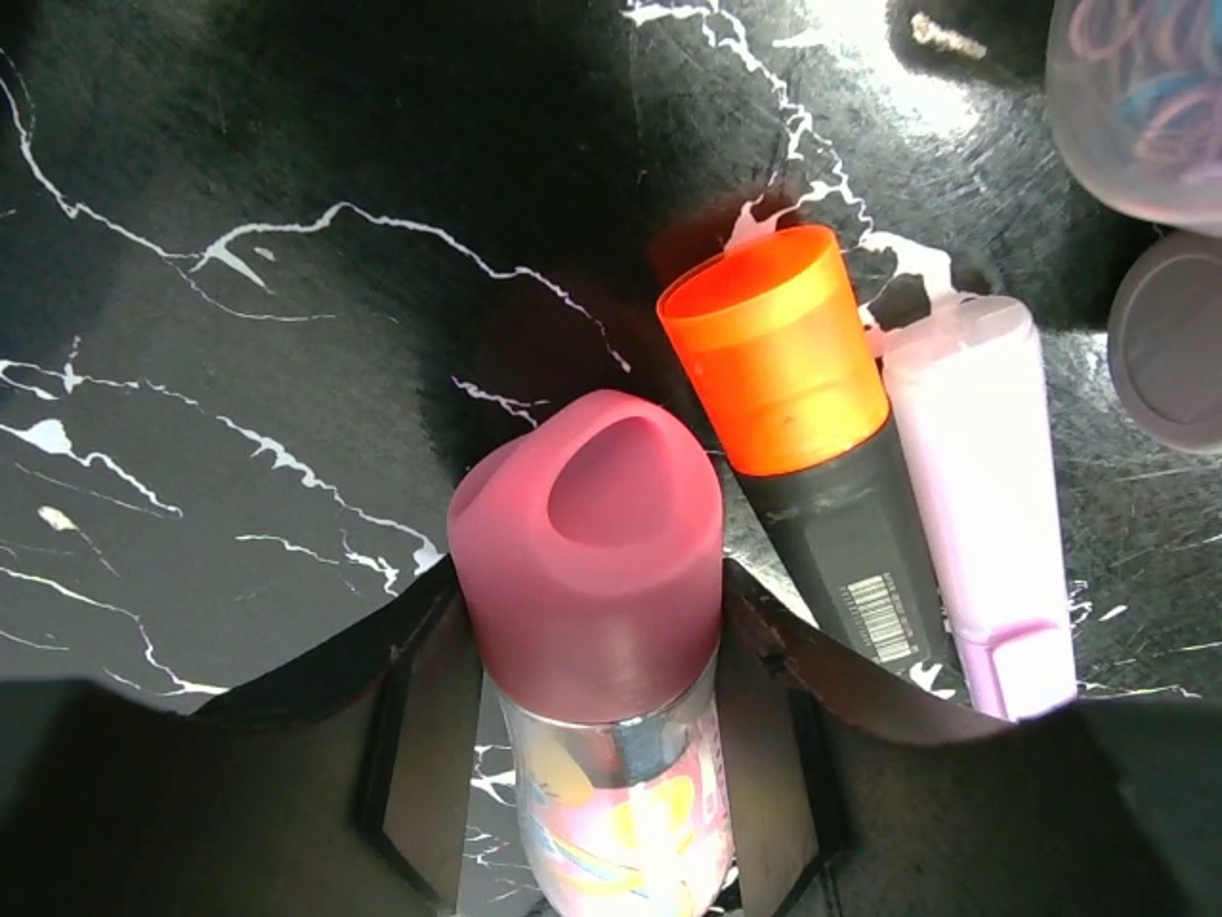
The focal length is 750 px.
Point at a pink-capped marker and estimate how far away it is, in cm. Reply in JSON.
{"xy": [965, 367], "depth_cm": 11.1}
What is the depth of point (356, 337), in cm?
11.7
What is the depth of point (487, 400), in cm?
12.6
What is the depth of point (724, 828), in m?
0.146
